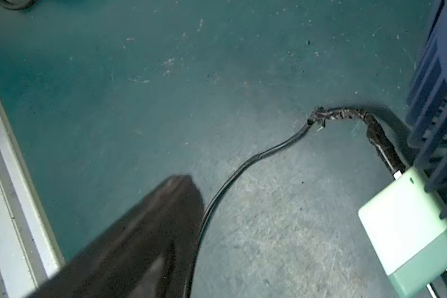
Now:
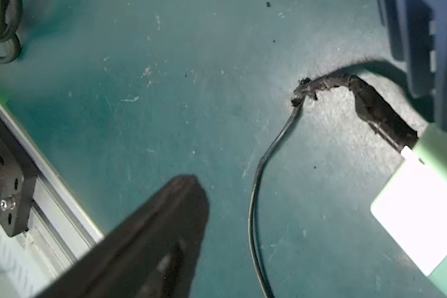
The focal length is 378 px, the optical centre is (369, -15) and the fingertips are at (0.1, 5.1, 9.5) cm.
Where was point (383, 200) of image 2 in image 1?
[370, 206]
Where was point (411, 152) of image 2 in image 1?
[403, 175]
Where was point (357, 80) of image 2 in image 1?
[371, 116]
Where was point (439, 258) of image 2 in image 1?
[402, 261]
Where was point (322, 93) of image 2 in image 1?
[333, 121]
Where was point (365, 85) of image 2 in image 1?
[376, 121]
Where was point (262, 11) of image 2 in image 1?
[301, 46]
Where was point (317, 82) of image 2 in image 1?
[334, 111]
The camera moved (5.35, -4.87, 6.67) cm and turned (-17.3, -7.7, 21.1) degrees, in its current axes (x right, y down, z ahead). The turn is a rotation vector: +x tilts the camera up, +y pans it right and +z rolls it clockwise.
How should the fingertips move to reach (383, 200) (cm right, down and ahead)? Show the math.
Same point in image 1: (370, 206)
Lens distortion: small
Without the rotation = (370, 206) rotated by (17.3, 7.7, -21.1) degrees = (470, 55)
Parallax in y = 55 - 200 = -145 px
Pixels from centre = 55 - (-15) = 70 px
Depth = (focal length * move down - pixels from centre * move ahead) / parallax = (378 * (-4.87) - 70 * 6.67) / (-145) = (-1840.86 - 466.9) / (-145) = -2307.76 / (-145) = 15.9 cm
Right of the camera ~ 0.6 cm
Down from the camera ~ 8.5 cm
Offset = (right, down, depth) - fingertips = (0.6, 8.5, 15.9) - (0.1, 5.1, 9.5) = (0.5, 3.4, 6.4) cm
Between the fingers? no
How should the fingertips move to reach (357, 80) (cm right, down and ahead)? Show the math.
Same point in image 1: (371, 116)
Lens distortion: small
Without the rotation = (371, 116) rotated by (17.3, 7.7, -21.1) degrees = (445, -18)
Parallax in y = -18 - 80 = -98 px
Pixels from centre = -18 - (-15) = -3 px
Depth = (focal length * move down - pixels from centre * move ahead) / parallax = (378 * (-4.87) - (-3) * 6.67) / (-98) = (-1840.86 - (-20.01)) / (-98) = -1820.85 / (-98) = 18.6 cm
Right of the camera ~ -0.6 cm
Down from the camera ~ 4.3 cm
Offset = (right, down, depth) - fingertips = (-0.6, 4.3, 18.6) - (0.1, 5.1, 9.5) = (-0.7, -0.8, 9.1) cm
Between the fingers? no
